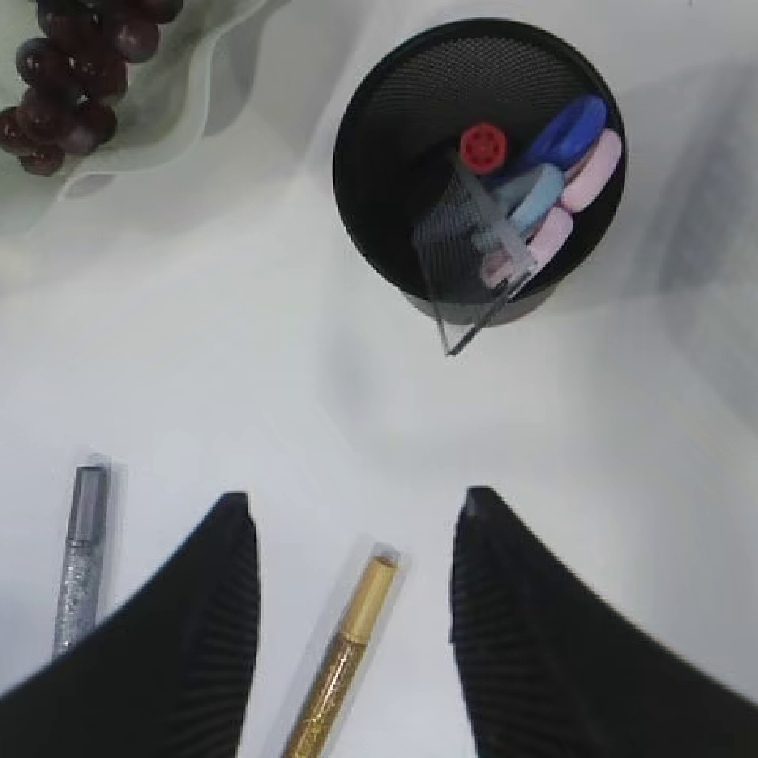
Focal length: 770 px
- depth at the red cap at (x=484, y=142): 8 in
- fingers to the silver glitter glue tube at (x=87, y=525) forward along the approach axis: 7 in
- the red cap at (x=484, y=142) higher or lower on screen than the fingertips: higher
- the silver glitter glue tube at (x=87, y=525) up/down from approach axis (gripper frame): down 5 in
